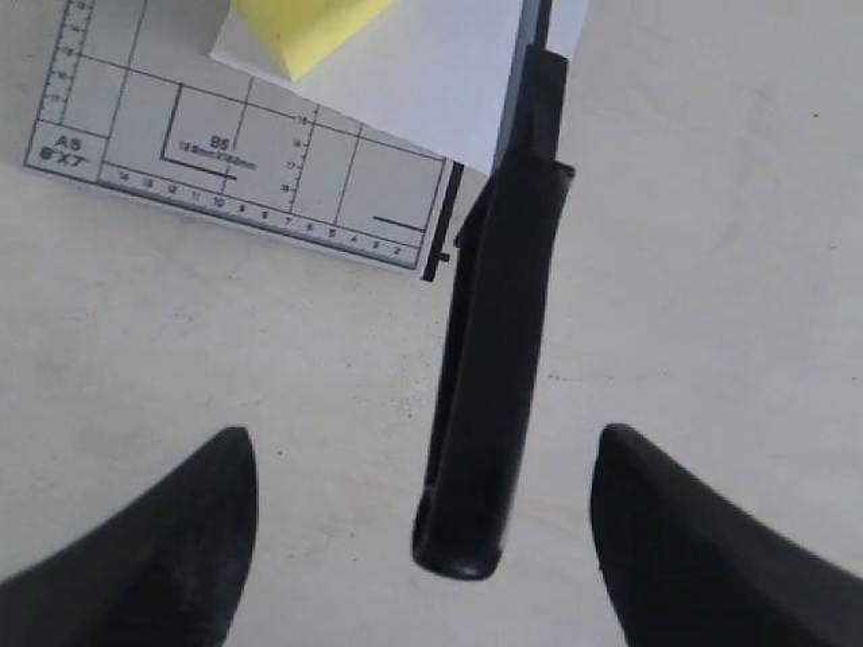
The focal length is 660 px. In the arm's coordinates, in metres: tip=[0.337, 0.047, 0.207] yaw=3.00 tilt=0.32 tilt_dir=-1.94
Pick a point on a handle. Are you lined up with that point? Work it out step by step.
Handle: at (492, 364)
Going straight down, the gripper lands at: (426, 471)
Error right in the image: about 0.008 m
Error up in the image: about 0.022 m
Image right, in the arm's axes = (cos(yaw), sin(yaw)) = (cos(3.00), sin(3.00)) = (-0.990, 0.141)
Image up, in the arm's axes = (-sin(yaw), cos(yaw)) = (-0.141, -0.990)
Move = error right * image right + error up * image up = 0.008 * (-0.990, 0.141) + 0.022 * (-0.141, -0.990) = (-0.011, -0.021) m
Goal = tip + move = (0.337, 0.047) + (-0.011, -0.021) = (0.326, 0.026) m
Length of the move = sqrt((-0.011)^2 + (-0.021)^2) = 0.024 m
Lined up (within 0.02 m)? 0.024 >= 0.02, so no
